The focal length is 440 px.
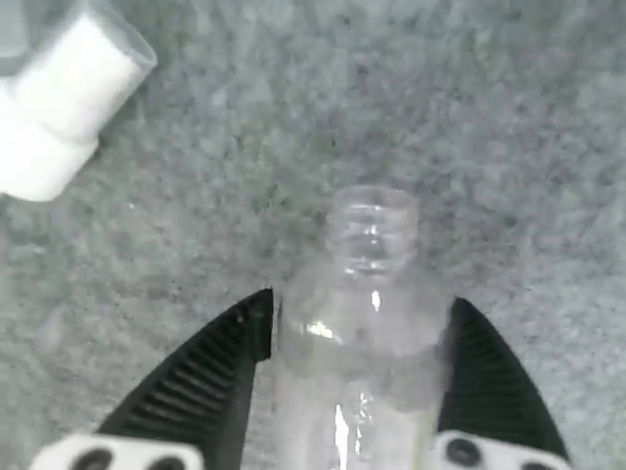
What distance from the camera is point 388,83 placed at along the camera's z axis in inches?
4.02

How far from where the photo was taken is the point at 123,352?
0.13m

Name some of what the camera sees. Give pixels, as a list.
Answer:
- clear plastic bottle (372, 230)

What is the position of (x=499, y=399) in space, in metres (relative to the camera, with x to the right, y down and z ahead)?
(0.035, 0.032, 0.088)

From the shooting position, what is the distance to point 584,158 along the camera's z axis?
109 mm

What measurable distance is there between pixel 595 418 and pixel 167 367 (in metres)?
0.14

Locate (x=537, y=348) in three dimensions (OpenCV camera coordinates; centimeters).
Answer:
(6.4, 3.3, 13.3)

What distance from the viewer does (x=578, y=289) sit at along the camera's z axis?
0.12 meters

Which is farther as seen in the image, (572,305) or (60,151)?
(572,305)

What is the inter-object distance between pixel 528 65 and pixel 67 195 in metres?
0.12

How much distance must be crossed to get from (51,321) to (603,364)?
0.17 meters

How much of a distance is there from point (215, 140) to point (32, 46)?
0.04 metres

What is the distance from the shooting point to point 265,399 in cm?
14.0

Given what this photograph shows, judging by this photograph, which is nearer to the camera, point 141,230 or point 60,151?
point 60,151

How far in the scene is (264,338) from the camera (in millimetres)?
113

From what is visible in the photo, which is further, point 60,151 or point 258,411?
point 258,411

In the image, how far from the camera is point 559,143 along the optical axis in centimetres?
10.8

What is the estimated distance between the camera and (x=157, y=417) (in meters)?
0.08
